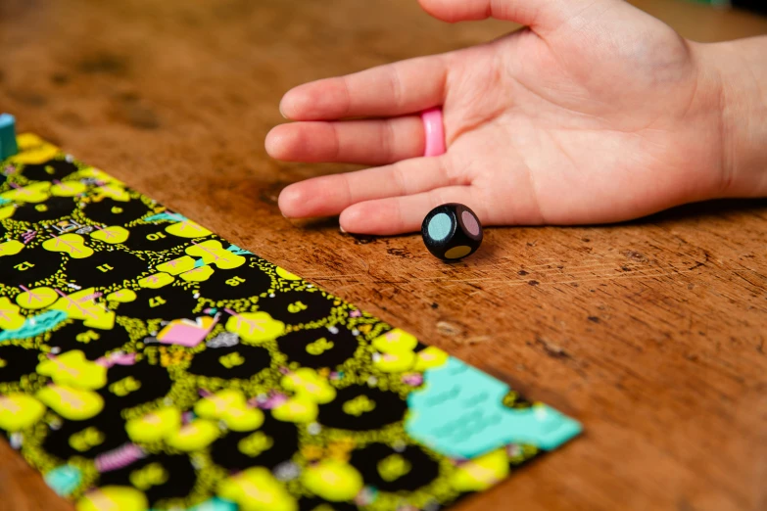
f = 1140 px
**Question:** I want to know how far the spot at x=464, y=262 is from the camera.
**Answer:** Close to 41.9 cm.

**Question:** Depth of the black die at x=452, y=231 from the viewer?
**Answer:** 40.3 cm, roughly.

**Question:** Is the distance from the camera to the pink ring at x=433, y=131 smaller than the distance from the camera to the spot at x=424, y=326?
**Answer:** no

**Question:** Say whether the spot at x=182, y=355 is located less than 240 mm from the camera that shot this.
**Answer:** no

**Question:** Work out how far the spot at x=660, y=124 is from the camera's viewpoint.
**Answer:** That's 44.5 cm.

